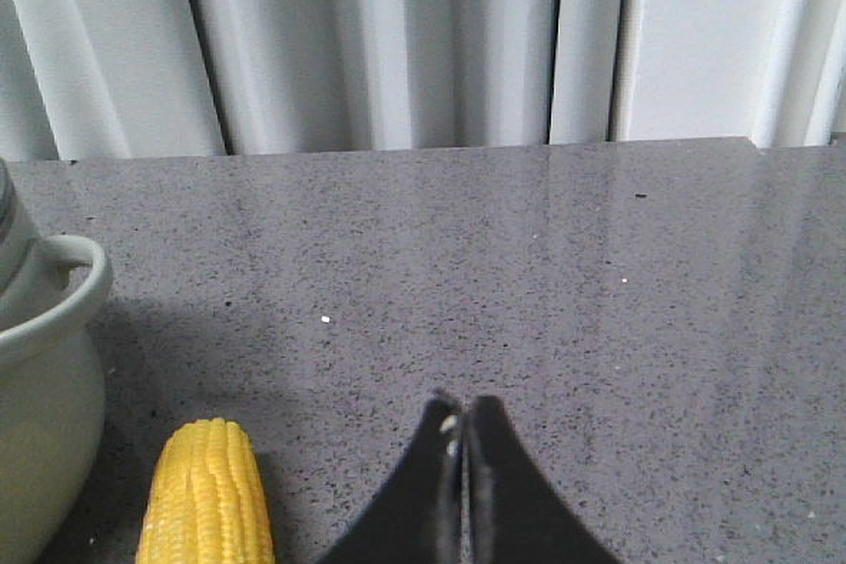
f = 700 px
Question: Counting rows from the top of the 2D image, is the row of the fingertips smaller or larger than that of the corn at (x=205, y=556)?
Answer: smaller

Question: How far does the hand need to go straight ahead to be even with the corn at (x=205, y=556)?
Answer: 95 millimetres

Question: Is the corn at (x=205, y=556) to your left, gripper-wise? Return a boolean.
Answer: true

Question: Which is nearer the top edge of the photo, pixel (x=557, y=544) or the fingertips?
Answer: the fingertips

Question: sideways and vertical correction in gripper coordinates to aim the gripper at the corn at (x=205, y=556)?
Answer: 88 millimetres to the left, 112 millimetres down

